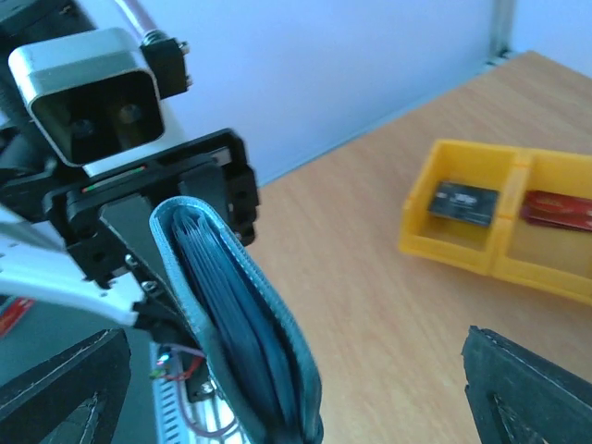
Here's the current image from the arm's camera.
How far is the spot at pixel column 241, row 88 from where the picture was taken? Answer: 0.648 metres
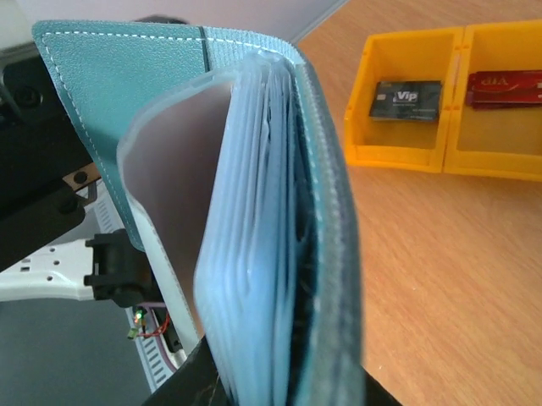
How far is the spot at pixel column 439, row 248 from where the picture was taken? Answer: 0.397 metres
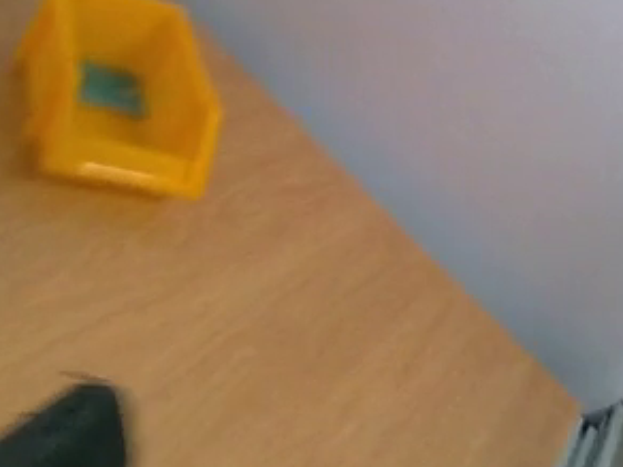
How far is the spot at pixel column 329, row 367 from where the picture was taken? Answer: 0.637 metres
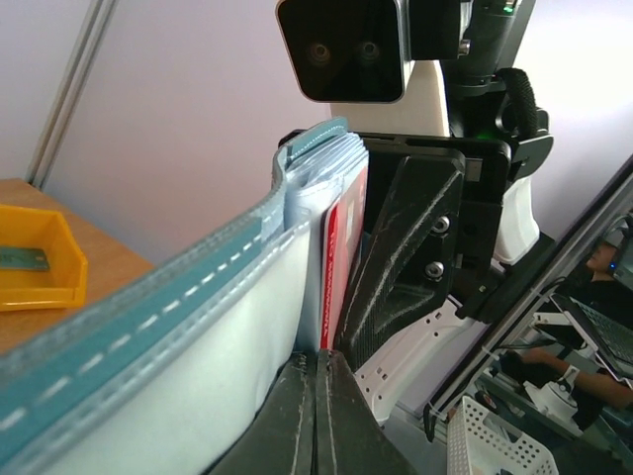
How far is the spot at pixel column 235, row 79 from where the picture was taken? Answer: 0.749 metres
